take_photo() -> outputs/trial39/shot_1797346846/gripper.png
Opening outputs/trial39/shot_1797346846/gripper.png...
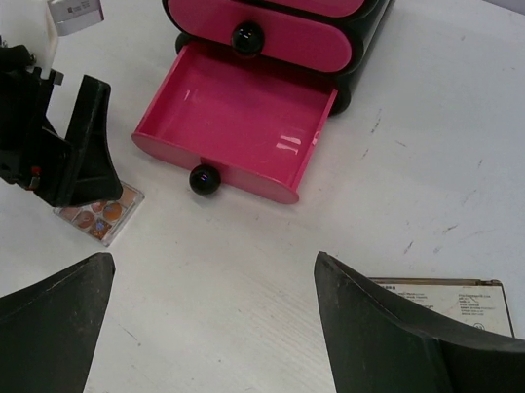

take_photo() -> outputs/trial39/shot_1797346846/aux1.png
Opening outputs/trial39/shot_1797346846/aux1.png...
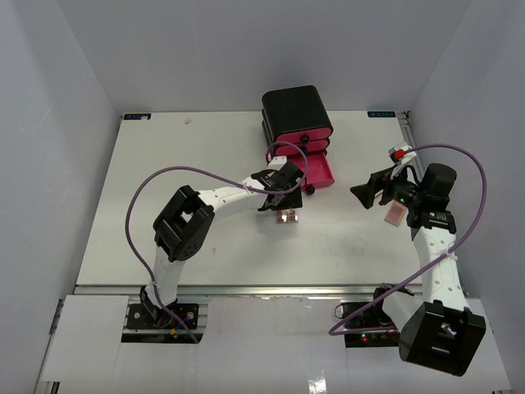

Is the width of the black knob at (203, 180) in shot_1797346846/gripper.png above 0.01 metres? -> yes
